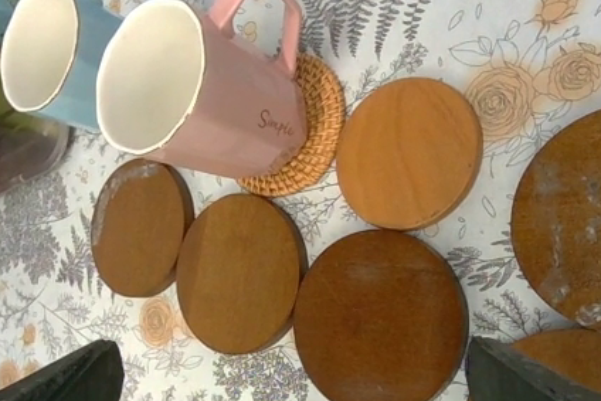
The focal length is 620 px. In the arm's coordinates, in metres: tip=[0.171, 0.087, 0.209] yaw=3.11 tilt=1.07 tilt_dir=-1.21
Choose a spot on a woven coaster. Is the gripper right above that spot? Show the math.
Woven coaster: at (315, 112)
Going straight down, the gripper lands at: (528, 331)
Offset right in the image ≈ -0.126 m
Offset up in the image ≈ 0.139 m
Image right, in the arm's axes = (cos(yaw), sin(yaw)) = (cos(3.11), sin(3.11)) = (-1.000, 0.032)
Image up, in the arm's axes = (-sin(yaw), cos(yaw)) = (-0.032, -1.000)
Move = offset right * image right + offset up * image up = -0.126 * (-1.000, 0.032) + 0.139 * (-0.032, -1.000) = (0.122, -0.143) m
New position = tip + move = (0.171, 0.087) + (0.122, -0.143) = (0.293, -0.056) m
Length of the move = sqrt(0.122^2 + (-0.143)^2) = 0.188 m
Lined up (within 0.02 m)? 0.188 >= 0.02, so no
